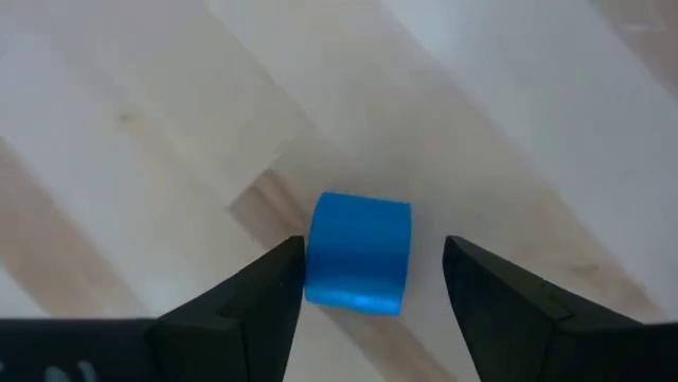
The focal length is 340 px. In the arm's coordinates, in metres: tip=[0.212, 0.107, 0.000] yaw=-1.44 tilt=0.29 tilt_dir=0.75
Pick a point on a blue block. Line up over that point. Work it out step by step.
Blue block: at (358, 253)
Where the gripper would land: (376, 252)
Error right in the picture ≈ -0.005 m
Error up in the picture ≈ 0.004 m
Picture right, in the arm's axes = (cos(yaw), sin(yaw)) = (cos(-1.44), sin(-1.44)) = (0.130, -0.991)
Picture up, in the arm's axes = (-sin(yaw), cos(yaw)) = (0.991, 0.130)
Move = error right × picture right + error up × picture up = -0.005 × (0.130, -0.991) + 0.004 × (0.991, 0.130) = (0.003, 0.005) m
Goal = tip + move = (0.212, 0.107) + (0.003, 0.005) = (0.215, 0.112) m
Distance to move = √(0.003² + 0.005²) = 0.006 m
Lined up to begin with (within 0.02 m)? 0.006 < 0.02, so yes
